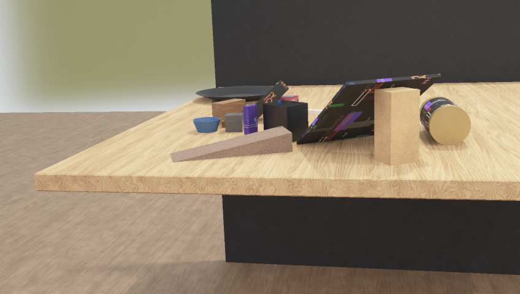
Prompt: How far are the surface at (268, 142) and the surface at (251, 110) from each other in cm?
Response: 14.0 centimetres.

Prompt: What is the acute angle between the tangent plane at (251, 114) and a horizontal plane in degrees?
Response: 90 degrees.

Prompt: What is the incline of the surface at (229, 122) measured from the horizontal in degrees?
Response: 90 degrees.

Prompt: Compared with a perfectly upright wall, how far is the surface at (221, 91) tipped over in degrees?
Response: 70 degrees.

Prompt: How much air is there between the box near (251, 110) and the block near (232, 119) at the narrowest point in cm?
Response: 5.7 centimetres.

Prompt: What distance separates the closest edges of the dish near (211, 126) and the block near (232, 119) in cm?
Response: 1.3 centimetres.

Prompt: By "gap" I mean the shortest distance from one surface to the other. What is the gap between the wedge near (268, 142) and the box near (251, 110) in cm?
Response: 5.8 centimetres.

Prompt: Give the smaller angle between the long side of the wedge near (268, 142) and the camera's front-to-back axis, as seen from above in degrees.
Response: 78 degrees.

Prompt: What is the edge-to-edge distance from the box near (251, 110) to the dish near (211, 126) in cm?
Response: 9.8 centimetres.

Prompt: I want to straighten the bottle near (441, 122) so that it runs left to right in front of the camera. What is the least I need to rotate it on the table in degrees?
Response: 83 degrees.

